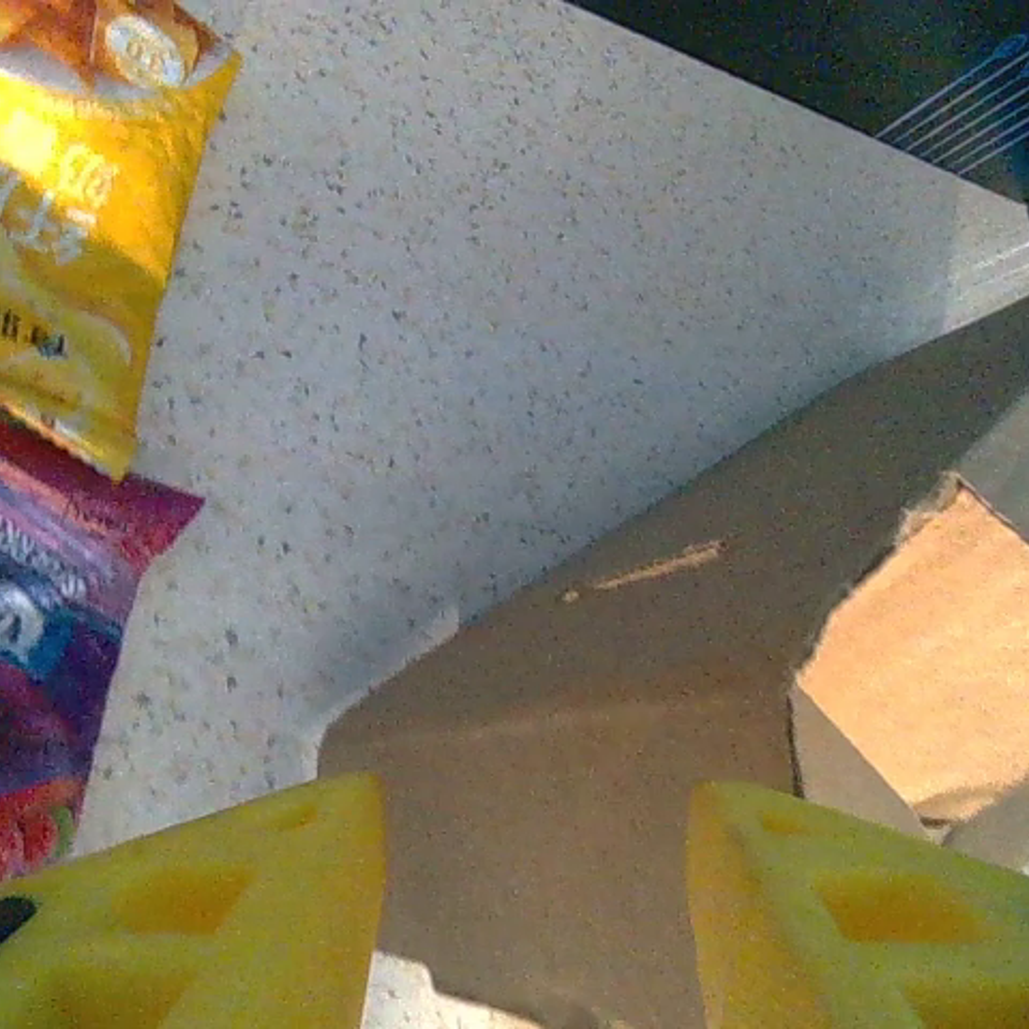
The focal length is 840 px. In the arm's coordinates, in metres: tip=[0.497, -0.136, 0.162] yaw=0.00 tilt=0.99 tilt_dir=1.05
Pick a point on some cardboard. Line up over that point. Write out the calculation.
Cardboard: at (539, 751)
Going straight down, the gripper lands at: (176, 809)
Error right in the picture ≈ 0.031 m
Error up in the picture ≈ 0.010 m
Picture right, in the arm's axes = (cos(yaw), sin(yaw)) = (cos(0.00), sin(0.00)) = (1.000, 0.000)
Picture up, in the arm's axes = (-sin(yaw), cos(yaw)) = (0.000, 1.000)
Move = error right × picture right + error up × picture up = 0.031 × (1.000, 0.000) + 0.010 × (0.000, 1.000) = (0.031, 0.010) m
Goal = tip + move = (0.497, -0.136) + (0.031, 0.010) = (0.528, -0.126) m
Distance to move = √(0.031² + 0.010²) = 0.033 m
Lined up before moving (within 0.02 m)? 0.033 ≥ 0.02, so no
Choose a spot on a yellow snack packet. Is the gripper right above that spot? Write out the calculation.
Yellow snack packet: at (20, 138)
Going straight down, the gripper lands at: (176, 809)
Error right in the picture ≈ -0.065 m
Error up in the picture ≈ 0.153 m
Picture right, in the arm's axes = (cos(yaw), sin(yaw)) = (cos(0.00), sin(0.00)) = (1.000, 0.000)
Picture up, in the arm's axes = (-sin(yaw), cos(yaw)) = (0.000, 1.000)
Move = error right × picture right + error up × picture up = -0.065 × (1.000, 0.000) + 0.153 × (0.000, 1.000) = (-0.065, 0.153) m
Goal = tip + move = (0.497, -0.136) + (-0.065, 0.153) = (0.432, 0.017) m
Distance to move = √((-0.065)² + 0.153²) = 0.166 m
Lined up (within 0.02 m)? 0.166 ≥ 0.02, so no
